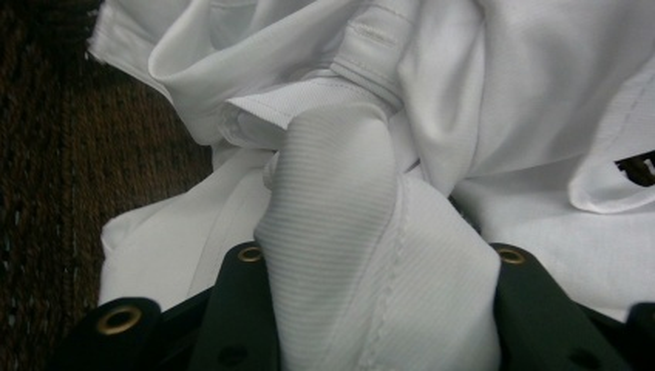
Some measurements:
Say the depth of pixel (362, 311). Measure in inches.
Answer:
2.3
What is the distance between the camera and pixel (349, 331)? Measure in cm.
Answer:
5.7
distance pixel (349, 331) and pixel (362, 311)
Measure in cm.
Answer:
0.4
